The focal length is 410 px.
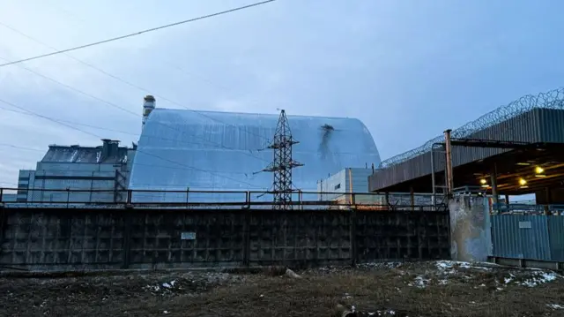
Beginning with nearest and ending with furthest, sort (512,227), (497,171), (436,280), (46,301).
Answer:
(46,301), (436,280), (512,227), (497,171)

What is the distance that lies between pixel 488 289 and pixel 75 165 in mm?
65878

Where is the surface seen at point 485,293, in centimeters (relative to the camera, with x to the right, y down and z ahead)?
(584, 387, 1175)

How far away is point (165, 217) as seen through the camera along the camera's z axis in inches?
720

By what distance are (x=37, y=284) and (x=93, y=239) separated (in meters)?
4.09

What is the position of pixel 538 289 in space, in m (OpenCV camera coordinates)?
(7.70, 3.91, 12.25)

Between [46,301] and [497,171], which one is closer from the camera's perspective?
[46,301]

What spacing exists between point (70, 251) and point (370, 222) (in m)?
13.6

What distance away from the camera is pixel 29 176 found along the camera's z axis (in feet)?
226

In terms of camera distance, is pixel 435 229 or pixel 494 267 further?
pixel 435 229

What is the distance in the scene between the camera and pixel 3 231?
55.7 feet

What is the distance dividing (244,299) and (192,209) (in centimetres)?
868

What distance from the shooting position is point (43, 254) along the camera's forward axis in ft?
56.5

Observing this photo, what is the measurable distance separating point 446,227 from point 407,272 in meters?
5.52

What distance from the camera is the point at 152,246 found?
18078 mm

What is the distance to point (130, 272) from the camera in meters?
16.9

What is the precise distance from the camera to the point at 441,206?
20625mm

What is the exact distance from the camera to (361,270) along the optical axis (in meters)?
17.6

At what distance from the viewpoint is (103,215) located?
703 inches

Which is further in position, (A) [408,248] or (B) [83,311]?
(A) [408,248]

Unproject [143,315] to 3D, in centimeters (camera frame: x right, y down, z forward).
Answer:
(-313, 354, 922)

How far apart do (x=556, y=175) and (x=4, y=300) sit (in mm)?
35021

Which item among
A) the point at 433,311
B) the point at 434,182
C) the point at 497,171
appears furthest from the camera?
the point at 497,171
